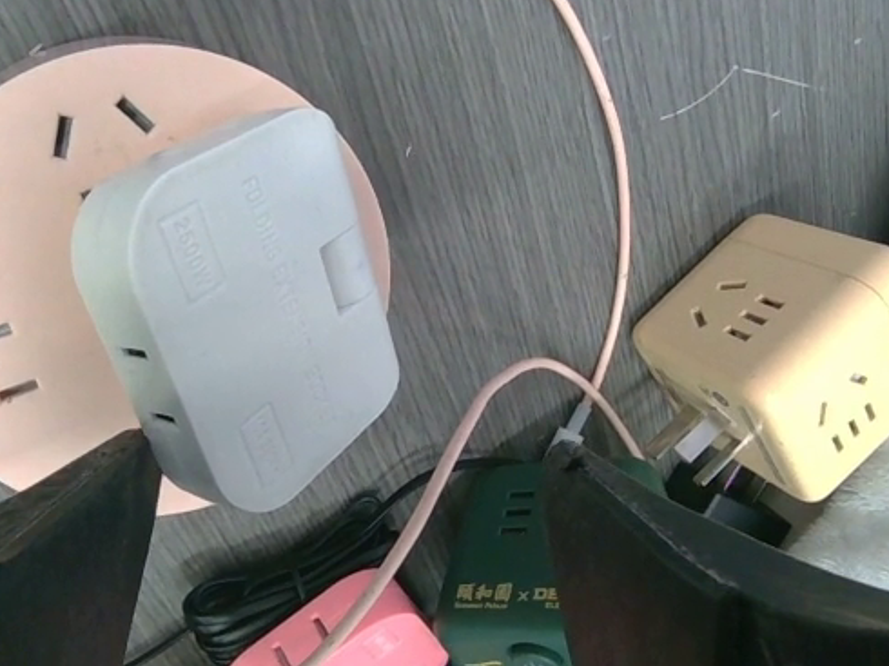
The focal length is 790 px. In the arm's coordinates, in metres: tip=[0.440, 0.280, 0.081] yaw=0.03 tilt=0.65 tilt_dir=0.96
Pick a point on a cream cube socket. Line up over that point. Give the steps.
Cream cube socket: at (791, 351)
Where the gripper would land: (332, 435)
Offset right in the picture: about 0.128 m
Offset up in the picture: about -0.002 m
Picture right, in the arm's axes = (cos(yaw), sin(yaw)) = (cos(0.03), sin(0.03)) = (1.000, 0.030)
Picture up, in the arm's axes = (-sin(yaw), cos(yaw)) = (-0.030, 1.000)
Move = offset right * picture right + offset up * picture up = 0.128 * (1.000, 0.030) + (-0.002) * (-0.030, 1.000) = (0.128, 0.002) m
New position = tip + move = (0.440, 0.280) + (0.128, 0.002) = (0.568, 0.282) m
Length of the move = sqrt(0.128^2 + 0.002^2) = 0.128 m
Lined up already (within 0.02 m)? 0.128 >= 0.02, so no
